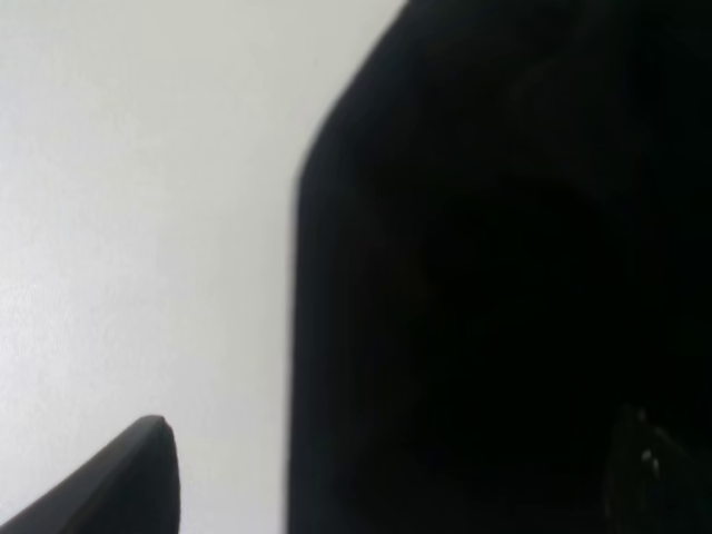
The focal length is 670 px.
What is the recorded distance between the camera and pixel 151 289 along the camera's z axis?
0.174 m

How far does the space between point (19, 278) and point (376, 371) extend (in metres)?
0.092

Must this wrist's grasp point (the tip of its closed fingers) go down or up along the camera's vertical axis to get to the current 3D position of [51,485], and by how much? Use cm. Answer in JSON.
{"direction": "down", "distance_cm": 2.7}

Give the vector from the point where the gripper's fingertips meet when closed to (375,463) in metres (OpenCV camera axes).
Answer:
(0.000, 0.021, 0.057)

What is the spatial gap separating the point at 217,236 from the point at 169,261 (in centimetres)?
1.4

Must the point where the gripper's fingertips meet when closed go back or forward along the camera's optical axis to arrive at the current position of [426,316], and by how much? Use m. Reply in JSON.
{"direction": "forward", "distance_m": 0.050}

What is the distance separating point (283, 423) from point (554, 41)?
0.395 ft

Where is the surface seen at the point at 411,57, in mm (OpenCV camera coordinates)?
(12, -52, 166)

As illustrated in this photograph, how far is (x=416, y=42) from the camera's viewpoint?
166 millimetres

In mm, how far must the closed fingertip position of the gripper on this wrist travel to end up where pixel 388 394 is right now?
54

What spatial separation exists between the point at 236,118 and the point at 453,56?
0.055 meters

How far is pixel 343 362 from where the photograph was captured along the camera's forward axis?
0.581 ft

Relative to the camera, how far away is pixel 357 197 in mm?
171

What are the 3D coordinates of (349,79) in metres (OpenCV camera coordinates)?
(-0.003, -0.047, 0.168)

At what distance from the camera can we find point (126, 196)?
16.9cm

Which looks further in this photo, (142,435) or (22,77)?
(22,77)

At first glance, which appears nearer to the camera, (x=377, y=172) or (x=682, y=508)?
(x=682, y=508)

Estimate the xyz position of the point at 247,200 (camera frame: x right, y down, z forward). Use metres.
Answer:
(-0.029, -0.018, 0.172)

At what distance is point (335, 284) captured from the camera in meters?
0.175

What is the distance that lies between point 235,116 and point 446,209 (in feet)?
0.189

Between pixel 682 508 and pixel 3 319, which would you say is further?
pixel 3 319

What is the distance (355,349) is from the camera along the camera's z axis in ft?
0.579

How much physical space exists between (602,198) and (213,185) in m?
0.098

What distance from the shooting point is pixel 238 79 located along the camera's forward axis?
166mm

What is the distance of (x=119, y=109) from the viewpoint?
0.544 feet
